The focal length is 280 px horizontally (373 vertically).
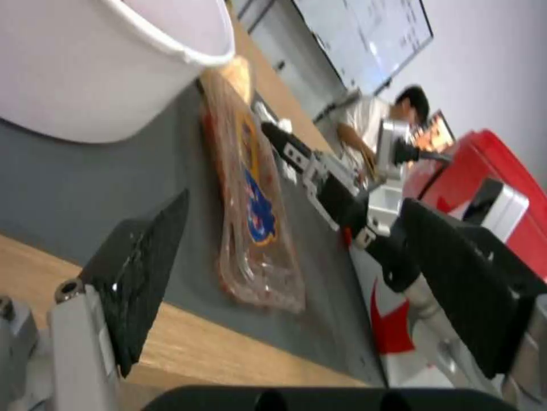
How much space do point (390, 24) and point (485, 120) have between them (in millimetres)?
1747

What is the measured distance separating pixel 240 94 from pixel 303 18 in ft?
8.854

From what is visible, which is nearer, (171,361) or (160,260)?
(160,260)

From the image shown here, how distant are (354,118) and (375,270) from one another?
1.761 meters

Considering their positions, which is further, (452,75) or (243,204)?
(452,75)

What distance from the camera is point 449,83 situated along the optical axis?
128.86 inches

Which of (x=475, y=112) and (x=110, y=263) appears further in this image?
(x=475, y=112)

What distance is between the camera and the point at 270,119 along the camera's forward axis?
1.550 ft

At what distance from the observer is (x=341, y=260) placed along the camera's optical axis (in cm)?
49.9

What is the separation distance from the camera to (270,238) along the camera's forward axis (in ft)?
0.858

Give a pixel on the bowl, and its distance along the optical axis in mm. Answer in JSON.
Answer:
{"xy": [108, 62], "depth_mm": 141}

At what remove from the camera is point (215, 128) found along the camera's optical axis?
10.63 inches

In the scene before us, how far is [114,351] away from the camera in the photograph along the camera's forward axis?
7.7 centimetres

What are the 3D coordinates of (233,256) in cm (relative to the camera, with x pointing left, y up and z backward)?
(3.0, -2.8, -21.2)

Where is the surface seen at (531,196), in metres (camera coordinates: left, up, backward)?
(-0.322, 0.010, -0.341)

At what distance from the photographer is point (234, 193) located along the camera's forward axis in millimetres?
236

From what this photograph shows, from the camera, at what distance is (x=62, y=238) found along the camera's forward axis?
5.98 inches

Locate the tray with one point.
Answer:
[253,211]

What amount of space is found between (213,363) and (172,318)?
0.036 meters
